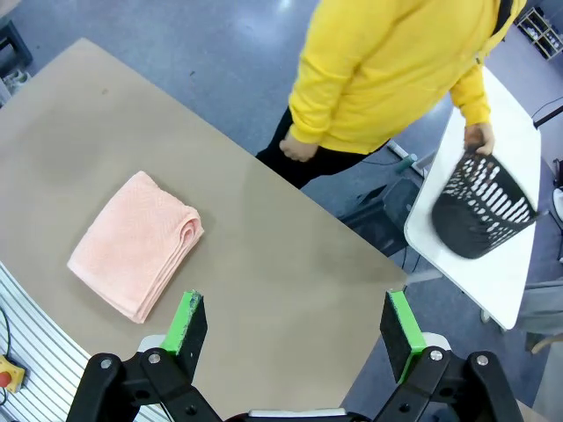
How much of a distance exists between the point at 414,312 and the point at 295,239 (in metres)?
1.362

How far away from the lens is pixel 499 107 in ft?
3.991

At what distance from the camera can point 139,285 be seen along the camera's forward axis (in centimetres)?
56.5

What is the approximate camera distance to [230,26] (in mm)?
2001

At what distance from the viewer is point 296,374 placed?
0.649 meters

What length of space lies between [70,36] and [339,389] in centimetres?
258.0

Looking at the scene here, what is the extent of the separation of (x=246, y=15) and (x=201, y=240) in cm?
212.1

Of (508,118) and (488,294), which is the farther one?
(508,118)

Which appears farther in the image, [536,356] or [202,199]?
[536,356]

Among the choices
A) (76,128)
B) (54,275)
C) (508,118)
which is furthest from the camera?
(508,118)

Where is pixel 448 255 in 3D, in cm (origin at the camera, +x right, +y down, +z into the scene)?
(49.4, 11.4, 86.3)

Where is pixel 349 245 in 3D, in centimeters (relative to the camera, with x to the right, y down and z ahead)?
(16.4, 7.0, 77.2)

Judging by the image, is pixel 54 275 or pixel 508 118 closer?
pixel 54 275

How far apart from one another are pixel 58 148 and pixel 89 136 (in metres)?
0.088

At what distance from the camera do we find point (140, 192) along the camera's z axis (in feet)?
1.989

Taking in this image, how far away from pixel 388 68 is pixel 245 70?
5.202 feet

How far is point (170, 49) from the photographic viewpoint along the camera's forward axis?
181.6 centimetres

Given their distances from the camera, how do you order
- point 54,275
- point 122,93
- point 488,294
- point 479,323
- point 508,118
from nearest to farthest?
point 54,275
point 122,93
point 488,294
point 508,118
point 479,323

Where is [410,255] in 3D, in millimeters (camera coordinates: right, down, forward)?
(764, 229, 1802)

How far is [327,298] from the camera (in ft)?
2.354

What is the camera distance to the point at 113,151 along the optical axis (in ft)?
2.222

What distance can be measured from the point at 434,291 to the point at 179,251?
171.7 cm

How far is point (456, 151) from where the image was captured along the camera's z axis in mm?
1003
